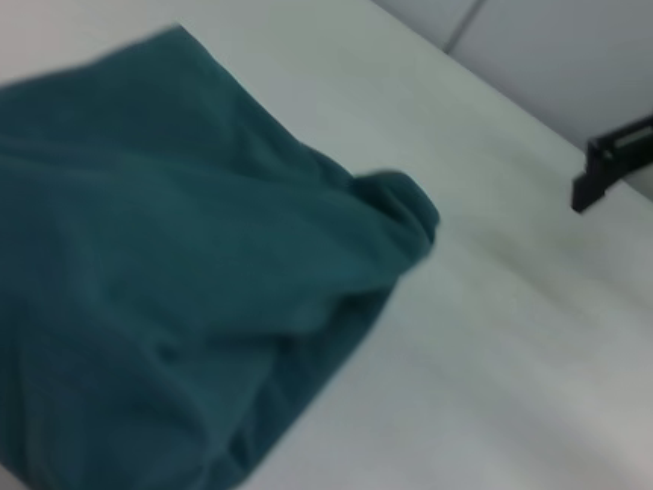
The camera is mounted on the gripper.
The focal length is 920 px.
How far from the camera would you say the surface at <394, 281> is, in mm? 493
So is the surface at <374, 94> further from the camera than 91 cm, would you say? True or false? false
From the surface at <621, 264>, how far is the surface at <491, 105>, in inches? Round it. 8
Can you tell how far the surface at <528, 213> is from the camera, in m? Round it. 0.68
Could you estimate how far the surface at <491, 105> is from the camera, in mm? 834
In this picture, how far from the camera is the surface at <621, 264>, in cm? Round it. 69
